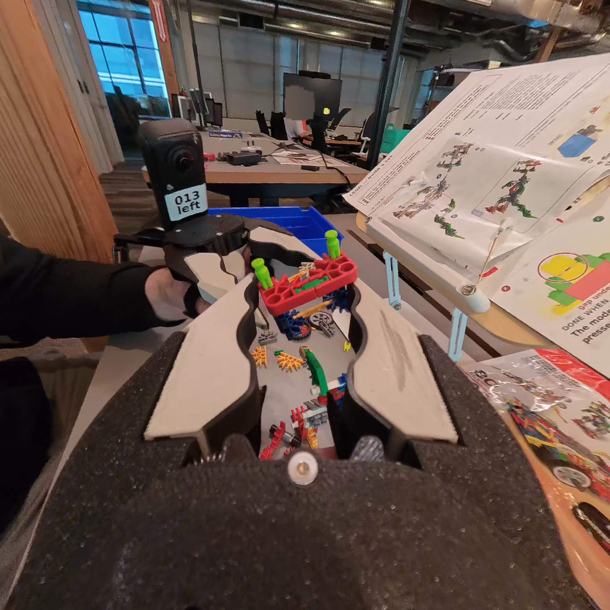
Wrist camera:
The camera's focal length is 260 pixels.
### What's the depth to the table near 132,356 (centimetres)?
37.1 cm

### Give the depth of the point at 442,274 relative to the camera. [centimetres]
25.9 cm

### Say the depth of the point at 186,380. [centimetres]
7.4 cm

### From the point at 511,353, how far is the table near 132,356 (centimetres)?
59.9 cm

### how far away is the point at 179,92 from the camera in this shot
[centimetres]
400.9 cm

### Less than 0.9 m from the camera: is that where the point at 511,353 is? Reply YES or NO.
YES

